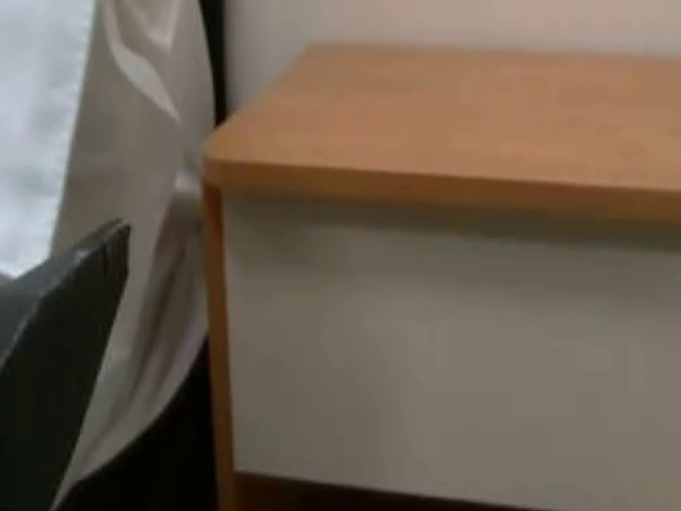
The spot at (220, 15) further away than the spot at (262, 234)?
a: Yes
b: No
a
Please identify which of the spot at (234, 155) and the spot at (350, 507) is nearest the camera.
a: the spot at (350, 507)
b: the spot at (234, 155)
b
